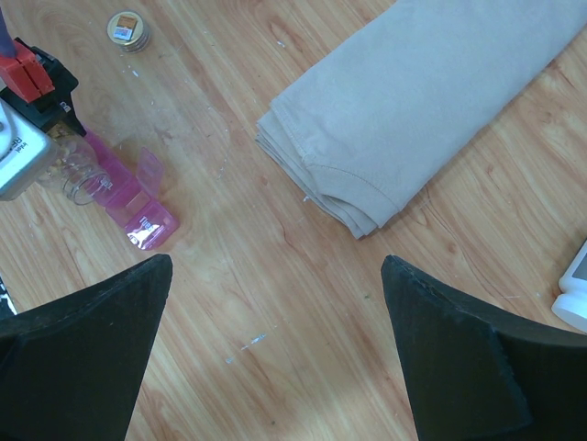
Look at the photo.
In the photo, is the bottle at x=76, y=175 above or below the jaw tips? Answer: Above
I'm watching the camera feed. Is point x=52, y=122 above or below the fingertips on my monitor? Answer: Above
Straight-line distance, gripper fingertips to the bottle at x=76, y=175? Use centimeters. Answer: 22 cm
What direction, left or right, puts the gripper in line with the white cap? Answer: Right
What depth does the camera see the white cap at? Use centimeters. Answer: 28 cm
